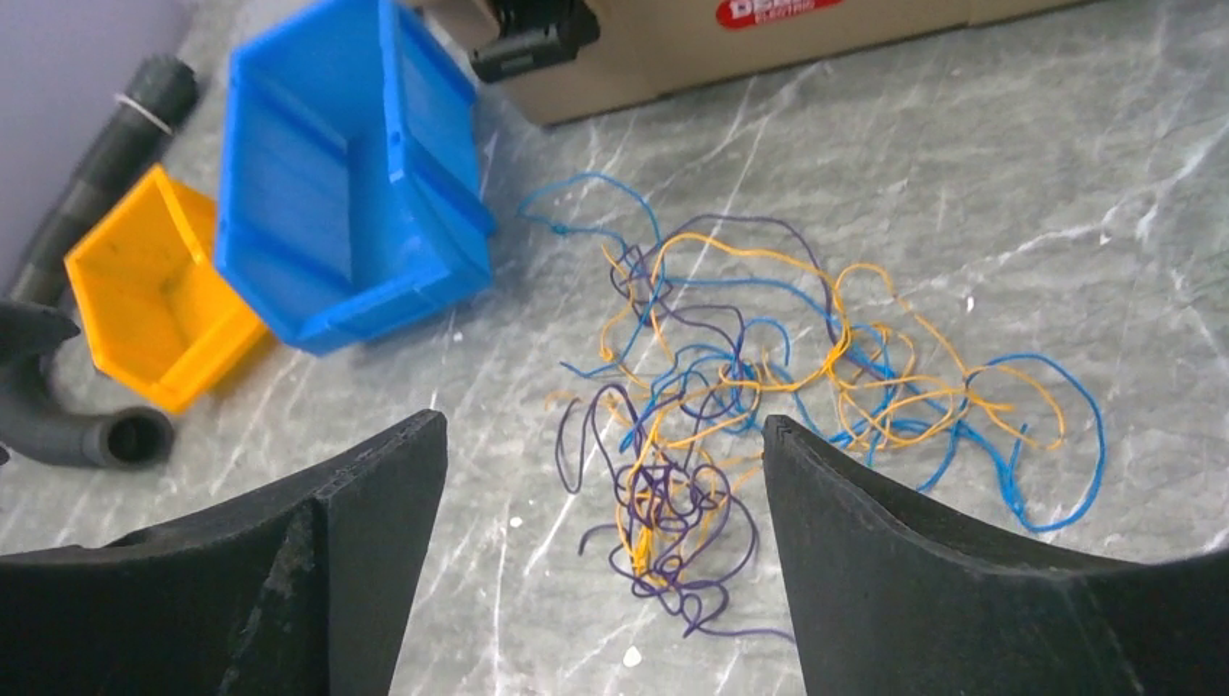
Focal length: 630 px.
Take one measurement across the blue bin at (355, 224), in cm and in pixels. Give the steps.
Real span ≈ 17.8 cm
Edge pixels: (221, 192), (476, 155)
Span in the image = √((476 − 221)² + (192 − 155)²) = 258 px
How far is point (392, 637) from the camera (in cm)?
11.5
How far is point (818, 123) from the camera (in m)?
0.406
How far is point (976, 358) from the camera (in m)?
0.327
